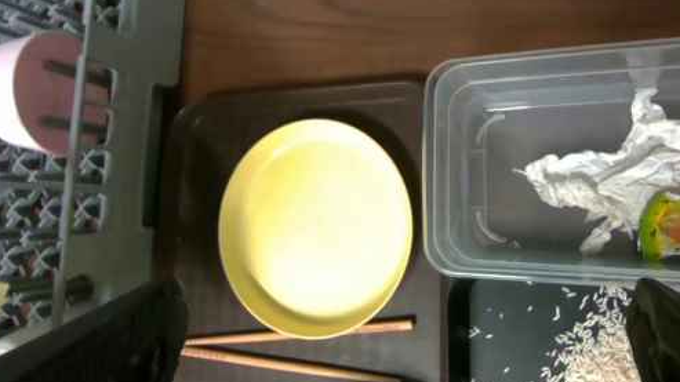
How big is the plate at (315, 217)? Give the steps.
Real size ≈ 18.6 cm
Opposite edges: (315, 120), (315, 338)
Size in the image = 338 - 120 = 218 px
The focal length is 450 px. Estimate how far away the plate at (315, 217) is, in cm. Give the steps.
Distance from the camera = focal length * real size / size in the image = 450 * 18.6 / 218 = 38.4 cm
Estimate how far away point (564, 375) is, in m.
0.32
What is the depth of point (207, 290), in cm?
42.9
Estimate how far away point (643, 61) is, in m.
0.29
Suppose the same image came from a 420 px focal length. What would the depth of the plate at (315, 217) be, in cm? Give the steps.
Distance from the camera = focal length * real size / size in the image = 420 * 18.6 / 218 = 35.8 cm
